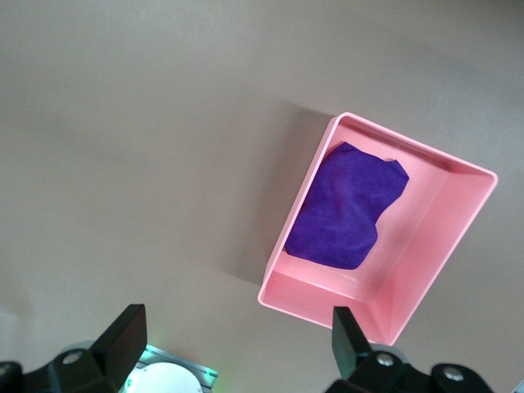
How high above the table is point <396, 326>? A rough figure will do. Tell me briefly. Its height is 8 cm.
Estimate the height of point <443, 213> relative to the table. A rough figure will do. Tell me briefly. It's 4 cm up.
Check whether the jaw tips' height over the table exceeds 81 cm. nope
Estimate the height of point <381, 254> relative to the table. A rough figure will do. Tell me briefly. Its height is 0 cm.
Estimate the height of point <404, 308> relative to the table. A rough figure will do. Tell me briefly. Its height is 8 cm.
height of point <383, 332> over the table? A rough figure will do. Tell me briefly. Its height is 7 cm.
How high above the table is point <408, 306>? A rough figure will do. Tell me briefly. Its height is 8 cm.
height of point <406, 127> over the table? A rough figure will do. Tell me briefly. It's 0 cm up.
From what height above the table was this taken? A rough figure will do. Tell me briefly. It's 53 cm up.
